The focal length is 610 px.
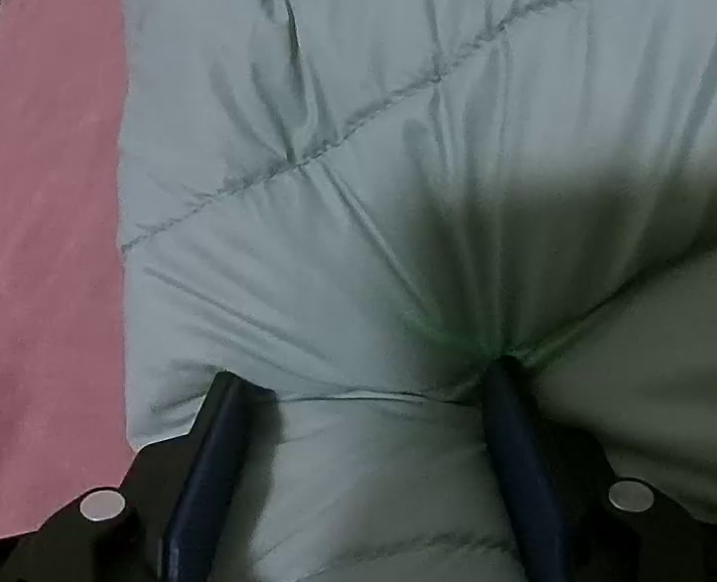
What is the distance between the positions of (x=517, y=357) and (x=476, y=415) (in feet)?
0.04

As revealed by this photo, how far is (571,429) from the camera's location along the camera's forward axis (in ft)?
0.29

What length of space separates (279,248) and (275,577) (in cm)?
5.3

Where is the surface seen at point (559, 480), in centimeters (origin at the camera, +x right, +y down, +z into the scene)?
(2.8, 2.7, 8.0)

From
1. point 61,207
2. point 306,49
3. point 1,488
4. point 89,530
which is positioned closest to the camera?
point 89,530

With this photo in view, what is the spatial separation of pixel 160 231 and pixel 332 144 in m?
0.04

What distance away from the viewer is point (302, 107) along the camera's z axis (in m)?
0.10

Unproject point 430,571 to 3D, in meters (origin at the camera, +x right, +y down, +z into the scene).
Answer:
(0.010, 0.040, 0.080)

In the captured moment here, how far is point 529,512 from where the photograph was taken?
0.269 ft

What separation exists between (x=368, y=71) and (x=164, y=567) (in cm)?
8.1

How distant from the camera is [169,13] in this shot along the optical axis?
0.372 feet

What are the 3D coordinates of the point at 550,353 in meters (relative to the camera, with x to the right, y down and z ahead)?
(0.032, 0.011, 0.097)

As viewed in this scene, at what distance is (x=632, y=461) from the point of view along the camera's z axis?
0.09 meters

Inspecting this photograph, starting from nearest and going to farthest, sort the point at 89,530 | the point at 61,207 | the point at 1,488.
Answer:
the point at 89,530 < the point at 1,488 < the point at 61,207

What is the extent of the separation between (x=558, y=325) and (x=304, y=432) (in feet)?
0.15

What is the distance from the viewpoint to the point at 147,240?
4.50 inches

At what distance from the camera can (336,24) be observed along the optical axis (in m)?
0.10

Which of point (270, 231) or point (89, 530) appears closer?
point (89, 530)

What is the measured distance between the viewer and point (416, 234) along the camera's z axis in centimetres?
9.5

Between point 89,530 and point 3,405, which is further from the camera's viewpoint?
point 3,405

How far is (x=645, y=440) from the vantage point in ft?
0.28
